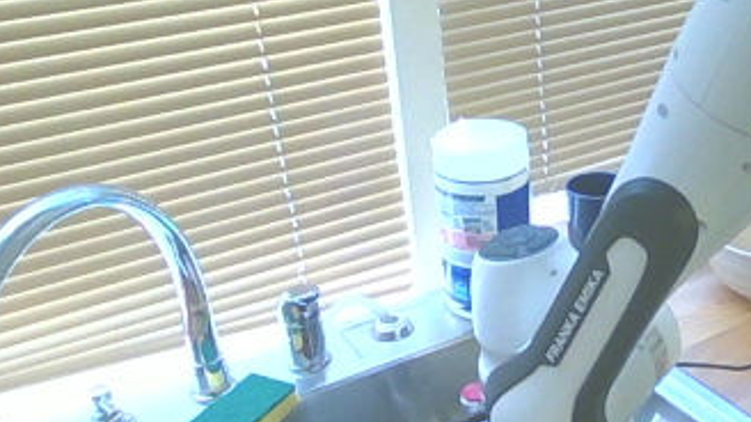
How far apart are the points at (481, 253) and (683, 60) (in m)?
0.26
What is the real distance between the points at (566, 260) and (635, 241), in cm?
17.1
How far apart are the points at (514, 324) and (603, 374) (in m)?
0.15
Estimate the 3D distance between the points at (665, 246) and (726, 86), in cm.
10.1
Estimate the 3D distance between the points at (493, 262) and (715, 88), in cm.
26.2
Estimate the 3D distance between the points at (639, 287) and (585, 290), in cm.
3.8
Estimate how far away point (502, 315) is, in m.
0.72
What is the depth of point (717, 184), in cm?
53.8
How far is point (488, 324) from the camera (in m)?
0.73
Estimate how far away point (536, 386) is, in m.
0.62
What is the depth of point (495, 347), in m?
0.74
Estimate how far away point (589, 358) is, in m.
0.59
